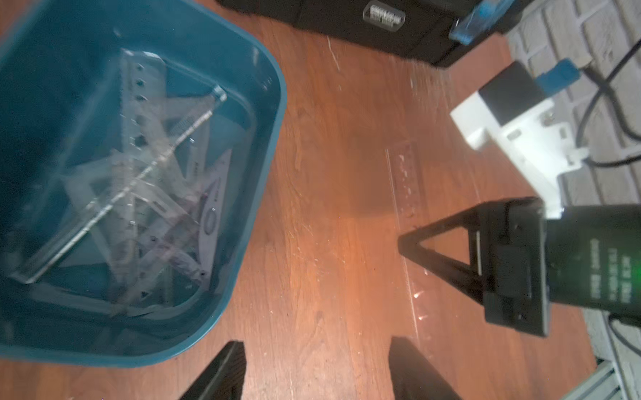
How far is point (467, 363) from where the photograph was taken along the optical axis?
31.7 cm

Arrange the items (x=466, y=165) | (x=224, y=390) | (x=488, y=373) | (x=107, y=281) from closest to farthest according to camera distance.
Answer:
(x=224, y=390), (x=107, y=281), (x=488, y=373), (x=466, y=165)

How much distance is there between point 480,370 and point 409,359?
357mm

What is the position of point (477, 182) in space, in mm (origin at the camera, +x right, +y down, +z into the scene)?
(264, -27, 407)

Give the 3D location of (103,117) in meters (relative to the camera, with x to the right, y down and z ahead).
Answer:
(-0.188, -0.067, 0.211)

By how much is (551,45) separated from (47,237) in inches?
33.57

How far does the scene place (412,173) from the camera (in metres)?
0.350

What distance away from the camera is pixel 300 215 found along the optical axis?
0.268m

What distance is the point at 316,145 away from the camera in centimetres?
29.7

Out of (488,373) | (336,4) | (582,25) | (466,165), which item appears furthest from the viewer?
(582,25)

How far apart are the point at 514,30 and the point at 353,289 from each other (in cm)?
71.0

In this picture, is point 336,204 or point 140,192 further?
point 336,204

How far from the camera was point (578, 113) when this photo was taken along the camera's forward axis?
0.493 metres

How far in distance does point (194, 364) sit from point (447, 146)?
0.426 m

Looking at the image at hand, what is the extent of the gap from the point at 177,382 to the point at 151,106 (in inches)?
8.99

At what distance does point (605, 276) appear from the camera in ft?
0.417

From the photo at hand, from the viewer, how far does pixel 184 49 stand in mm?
233

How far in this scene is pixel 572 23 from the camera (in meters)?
0.501

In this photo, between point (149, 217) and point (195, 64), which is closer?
point (149, 217)

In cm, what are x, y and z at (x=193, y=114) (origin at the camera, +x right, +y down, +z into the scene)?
(-12.5, -7.8, 24.1)

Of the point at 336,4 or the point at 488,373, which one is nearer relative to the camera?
the point at 336,4

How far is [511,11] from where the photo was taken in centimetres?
31.3

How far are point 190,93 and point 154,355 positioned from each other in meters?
0.215
